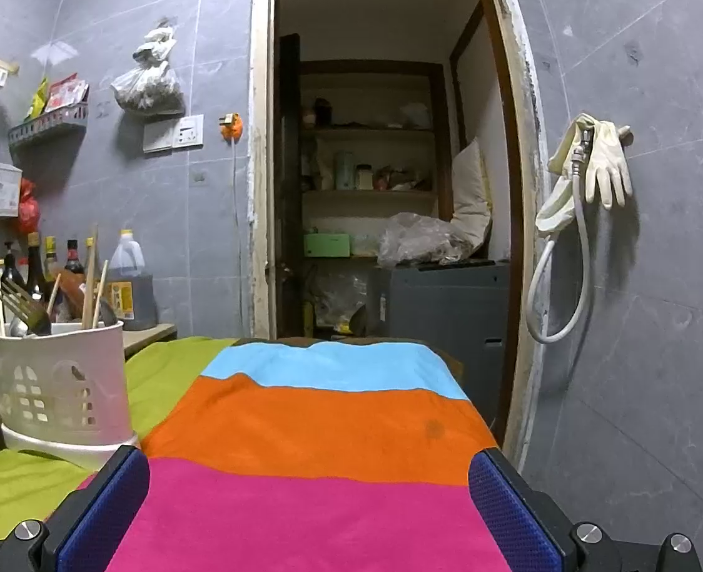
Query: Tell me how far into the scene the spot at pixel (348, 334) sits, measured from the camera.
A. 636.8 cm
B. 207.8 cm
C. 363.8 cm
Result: B
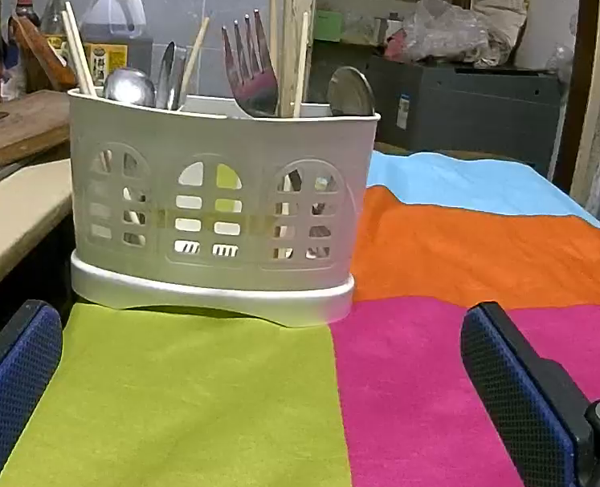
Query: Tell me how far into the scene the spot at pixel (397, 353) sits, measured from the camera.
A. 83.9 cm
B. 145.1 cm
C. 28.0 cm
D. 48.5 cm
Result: C
